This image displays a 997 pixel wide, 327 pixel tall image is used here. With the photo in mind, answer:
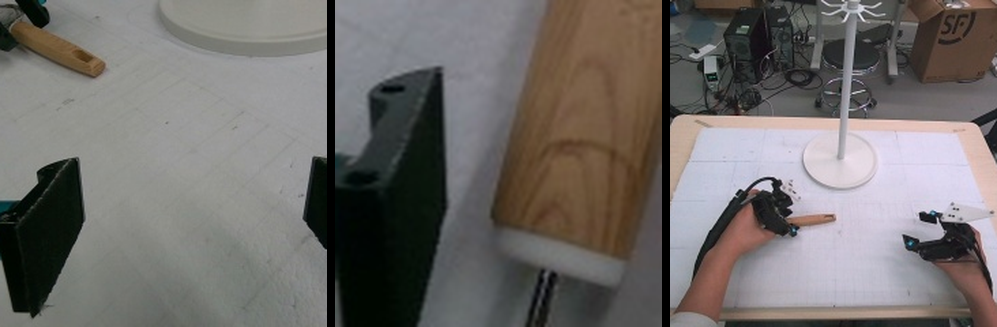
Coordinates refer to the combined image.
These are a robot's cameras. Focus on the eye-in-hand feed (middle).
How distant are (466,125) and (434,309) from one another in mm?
30

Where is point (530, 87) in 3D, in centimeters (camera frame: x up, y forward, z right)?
(1.1, 10.1, 0.5)

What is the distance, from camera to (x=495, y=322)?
11.5cm

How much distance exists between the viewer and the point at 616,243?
9.7cm

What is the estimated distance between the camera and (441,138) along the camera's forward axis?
0.107 meters

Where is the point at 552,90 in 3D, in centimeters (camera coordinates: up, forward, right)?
(1.0, 9.7, 0.8)

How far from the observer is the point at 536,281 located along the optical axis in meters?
0.115

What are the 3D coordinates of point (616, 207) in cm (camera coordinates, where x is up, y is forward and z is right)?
(-0.6, 9.7, 1.6)

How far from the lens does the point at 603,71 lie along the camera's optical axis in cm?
9.6

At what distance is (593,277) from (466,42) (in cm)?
4.5

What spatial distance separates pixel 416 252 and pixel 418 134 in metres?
0.014

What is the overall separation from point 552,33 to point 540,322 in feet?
0.148

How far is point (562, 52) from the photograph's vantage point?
9.8 centimetres

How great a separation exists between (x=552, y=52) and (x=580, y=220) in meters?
0.024

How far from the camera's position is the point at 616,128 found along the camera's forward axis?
0.315ft

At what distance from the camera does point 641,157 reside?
0.098 m

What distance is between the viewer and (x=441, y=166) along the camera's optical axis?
0.106 meters
